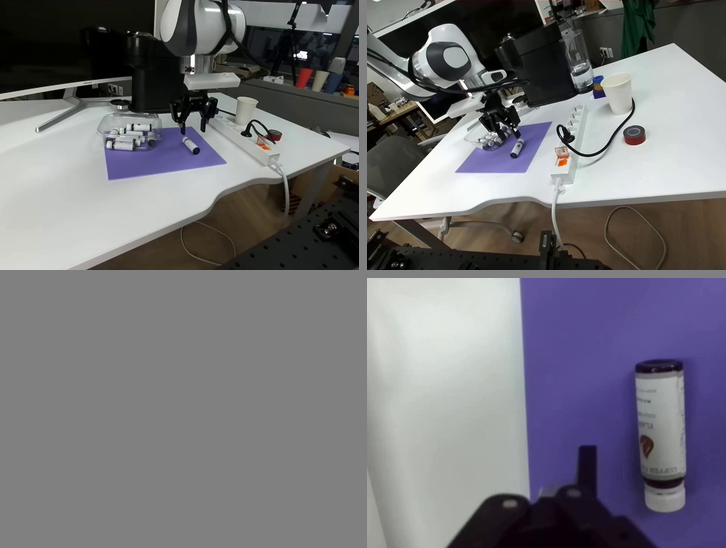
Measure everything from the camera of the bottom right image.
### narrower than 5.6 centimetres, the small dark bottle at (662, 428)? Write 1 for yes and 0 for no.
1

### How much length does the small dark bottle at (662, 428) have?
8.4 centimetres, roughly.

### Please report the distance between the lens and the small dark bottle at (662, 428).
Maybe 20.5 centimetres.

